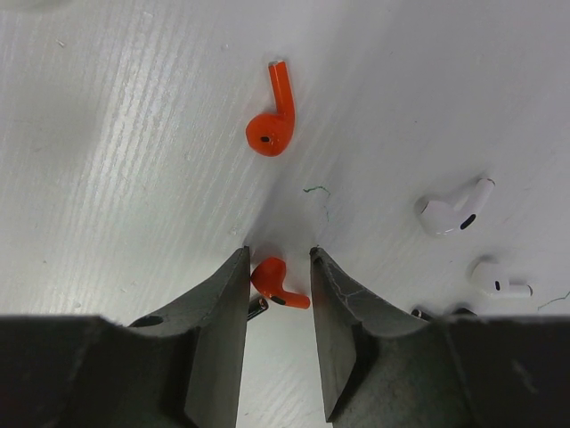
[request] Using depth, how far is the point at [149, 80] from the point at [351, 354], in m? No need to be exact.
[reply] roughly 0.11 meters
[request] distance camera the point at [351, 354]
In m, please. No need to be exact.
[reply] It's about 0.06 meters away.
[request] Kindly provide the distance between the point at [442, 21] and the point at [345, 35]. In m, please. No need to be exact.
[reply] About 0.03 meters, straight-line.
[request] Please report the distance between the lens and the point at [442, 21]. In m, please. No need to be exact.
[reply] It's 0.12 meters away.
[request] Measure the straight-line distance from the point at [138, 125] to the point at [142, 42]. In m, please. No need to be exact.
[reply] I'd say 0.03 meters.
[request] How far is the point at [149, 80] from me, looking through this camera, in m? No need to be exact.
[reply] Roughly 0.12 meters.
